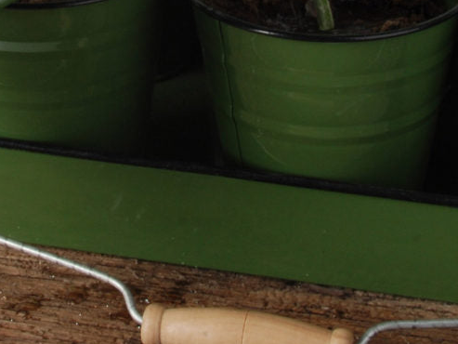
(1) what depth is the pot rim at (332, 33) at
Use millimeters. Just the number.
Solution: 667
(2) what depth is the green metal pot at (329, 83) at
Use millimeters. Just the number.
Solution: 671
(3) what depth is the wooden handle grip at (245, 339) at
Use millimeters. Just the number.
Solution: 643
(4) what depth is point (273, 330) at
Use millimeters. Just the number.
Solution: 645
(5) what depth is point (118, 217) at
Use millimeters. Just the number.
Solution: 709
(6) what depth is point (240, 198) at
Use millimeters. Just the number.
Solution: 694
